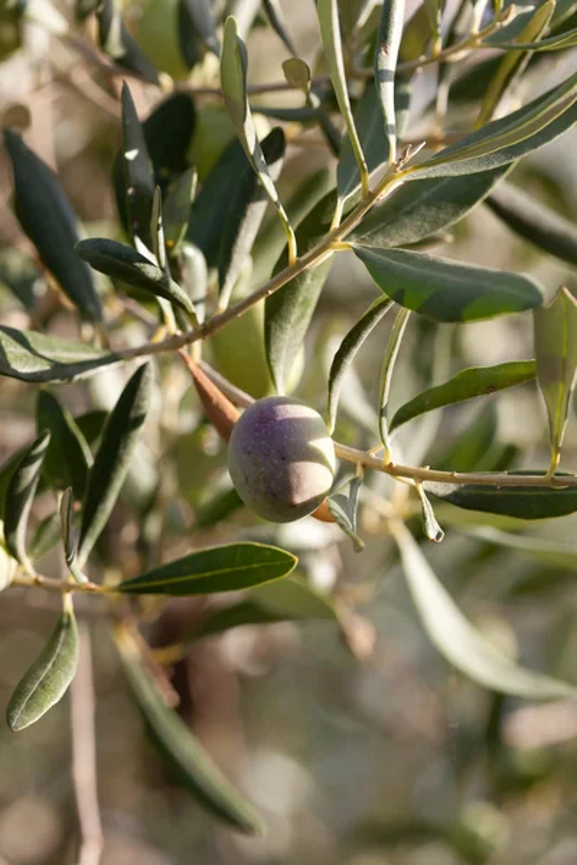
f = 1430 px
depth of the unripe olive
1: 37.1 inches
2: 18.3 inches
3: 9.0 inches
3: 9.0 inches
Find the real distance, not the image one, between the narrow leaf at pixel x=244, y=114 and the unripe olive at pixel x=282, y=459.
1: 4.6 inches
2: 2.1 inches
2: 2.1 inches
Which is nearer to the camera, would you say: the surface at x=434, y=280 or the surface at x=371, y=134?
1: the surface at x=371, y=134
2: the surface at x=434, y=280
2: the surface at x=434, y=280
